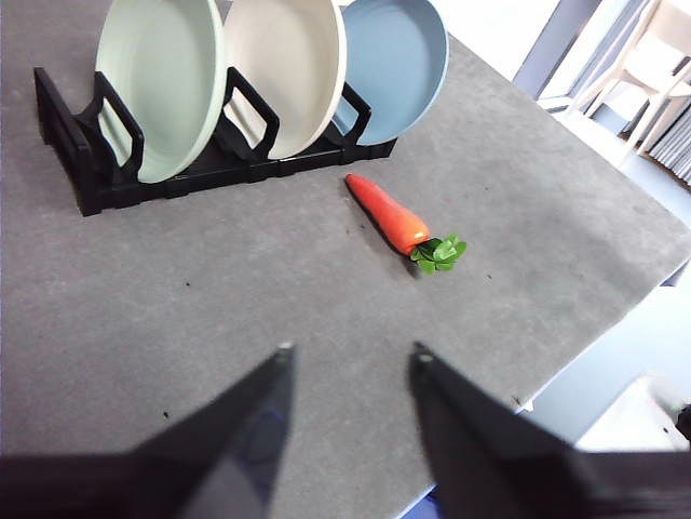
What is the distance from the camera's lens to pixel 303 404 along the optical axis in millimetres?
403

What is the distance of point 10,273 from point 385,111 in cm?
45.0

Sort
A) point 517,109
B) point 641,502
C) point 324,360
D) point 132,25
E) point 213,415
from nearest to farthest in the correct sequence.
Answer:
point 641,502 < point 213,415 < point 324,360 < point 132,25 < point 517,109

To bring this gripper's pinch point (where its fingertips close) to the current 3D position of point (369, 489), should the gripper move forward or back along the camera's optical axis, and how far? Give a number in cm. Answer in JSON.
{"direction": "forward", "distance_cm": 24.5}

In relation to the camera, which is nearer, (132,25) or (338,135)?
(132,25)

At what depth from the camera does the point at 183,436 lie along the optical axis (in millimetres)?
84

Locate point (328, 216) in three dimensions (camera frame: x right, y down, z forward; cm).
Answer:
(-2.9, -5.1, 56.8)

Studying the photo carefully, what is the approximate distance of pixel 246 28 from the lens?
1.853 ft

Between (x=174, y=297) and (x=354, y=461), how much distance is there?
20.5cm

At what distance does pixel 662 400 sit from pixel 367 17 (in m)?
0.583

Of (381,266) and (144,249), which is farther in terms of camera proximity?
(381,266)

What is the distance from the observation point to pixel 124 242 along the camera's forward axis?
0.448 m

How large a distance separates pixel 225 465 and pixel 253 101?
517 mm

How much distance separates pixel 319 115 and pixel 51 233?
27.1 centimetres

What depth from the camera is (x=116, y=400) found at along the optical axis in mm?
357

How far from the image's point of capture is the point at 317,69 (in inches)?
20.27

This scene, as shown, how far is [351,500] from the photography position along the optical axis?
1.209ft

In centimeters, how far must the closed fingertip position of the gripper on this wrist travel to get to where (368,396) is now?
31.0

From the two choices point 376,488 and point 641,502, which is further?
point 376,488

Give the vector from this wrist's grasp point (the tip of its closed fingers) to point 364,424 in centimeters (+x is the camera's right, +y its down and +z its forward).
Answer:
(0.9, 11.0, 27.8)

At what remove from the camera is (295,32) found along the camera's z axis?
53.7 centimetres

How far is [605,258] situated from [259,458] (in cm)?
72.4

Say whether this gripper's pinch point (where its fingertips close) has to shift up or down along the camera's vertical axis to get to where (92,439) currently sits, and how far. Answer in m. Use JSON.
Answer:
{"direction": "down", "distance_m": 0.095}

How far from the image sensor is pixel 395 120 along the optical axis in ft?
2.076

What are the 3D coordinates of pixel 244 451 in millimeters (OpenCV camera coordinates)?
(-20, 34, 89)

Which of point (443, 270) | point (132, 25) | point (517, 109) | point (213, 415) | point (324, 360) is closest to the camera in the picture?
point (213, 415)

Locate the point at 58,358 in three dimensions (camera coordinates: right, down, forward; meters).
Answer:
(-0.217, 0.072, 0.362)
